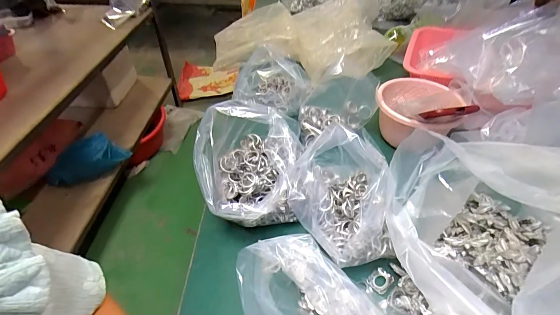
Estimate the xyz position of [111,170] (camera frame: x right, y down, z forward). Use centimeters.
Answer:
(-64.8, 5.1, 121.2)

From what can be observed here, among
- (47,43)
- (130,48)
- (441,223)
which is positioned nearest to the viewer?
(441,223)

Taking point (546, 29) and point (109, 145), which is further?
point (109, 145)

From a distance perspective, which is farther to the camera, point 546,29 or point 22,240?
point 546,29

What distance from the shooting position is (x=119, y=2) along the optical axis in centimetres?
124.1

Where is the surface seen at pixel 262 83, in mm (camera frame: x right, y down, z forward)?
(-38, -161, 684)

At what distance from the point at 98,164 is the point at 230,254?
3.265 feet

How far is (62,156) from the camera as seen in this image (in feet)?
3.817

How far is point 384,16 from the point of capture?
0.956 meters

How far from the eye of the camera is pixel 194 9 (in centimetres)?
232.0

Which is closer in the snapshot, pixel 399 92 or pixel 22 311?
pixel 22 311

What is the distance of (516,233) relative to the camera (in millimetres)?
403

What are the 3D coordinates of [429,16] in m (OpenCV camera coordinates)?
(0.399, -0.377, 0.855)

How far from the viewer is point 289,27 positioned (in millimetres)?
837

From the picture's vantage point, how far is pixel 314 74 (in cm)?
73.9

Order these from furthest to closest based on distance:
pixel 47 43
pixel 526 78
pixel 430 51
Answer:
1. pixel 47 43
2. pixel 430 51
3. pixel 526 78

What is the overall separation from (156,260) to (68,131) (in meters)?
0.606

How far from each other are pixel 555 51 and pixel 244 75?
557mm

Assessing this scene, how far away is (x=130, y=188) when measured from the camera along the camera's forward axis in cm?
143.3

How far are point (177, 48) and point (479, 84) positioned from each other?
1.838 meters

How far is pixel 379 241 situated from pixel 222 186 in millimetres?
212

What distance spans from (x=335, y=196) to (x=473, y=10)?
68.8 centimetres

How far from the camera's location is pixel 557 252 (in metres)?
0.249
